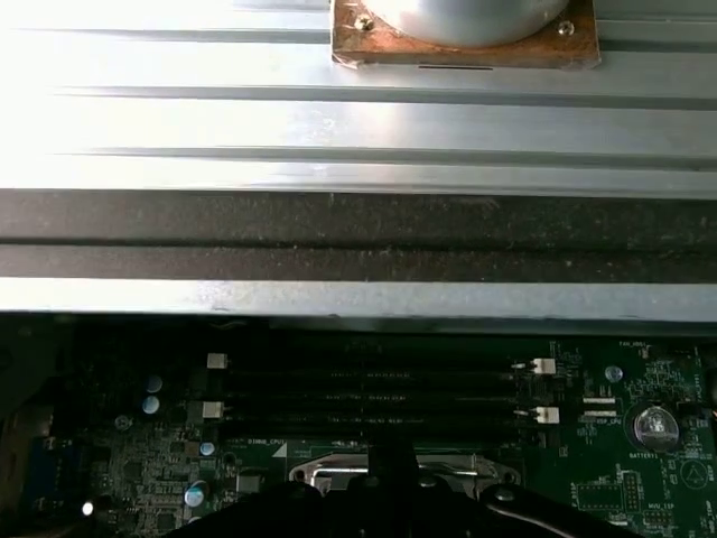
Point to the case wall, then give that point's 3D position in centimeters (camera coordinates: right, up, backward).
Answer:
(360,235), at (0.0, 0.6, -6.5)

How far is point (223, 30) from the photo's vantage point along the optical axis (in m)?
0.27

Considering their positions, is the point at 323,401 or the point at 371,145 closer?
the point at 323,401

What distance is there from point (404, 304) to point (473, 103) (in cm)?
23.0

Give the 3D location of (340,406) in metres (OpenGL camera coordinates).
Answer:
(-0.009, -0.060, -0.203)

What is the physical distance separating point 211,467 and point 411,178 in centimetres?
17.8

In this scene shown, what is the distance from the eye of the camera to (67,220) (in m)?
0.07

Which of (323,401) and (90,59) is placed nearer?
(323,401)

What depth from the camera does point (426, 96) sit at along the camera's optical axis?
0.855 ft

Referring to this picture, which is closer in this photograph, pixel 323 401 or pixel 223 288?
pixel 223 288

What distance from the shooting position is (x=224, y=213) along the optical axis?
0.214 ft

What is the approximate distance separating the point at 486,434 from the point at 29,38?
0.35 metres

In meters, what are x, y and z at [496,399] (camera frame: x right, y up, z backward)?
(0.063, -0.057, -0.203)

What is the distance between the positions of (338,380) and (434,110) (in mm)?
164

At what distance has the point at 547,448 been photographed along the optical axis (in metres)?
0.20

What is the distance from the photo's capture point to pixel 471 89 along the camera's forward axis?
26.2 centimetres

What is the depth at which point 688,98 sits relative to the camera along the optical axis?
0.26m

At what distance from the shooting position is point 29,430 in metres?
0.18
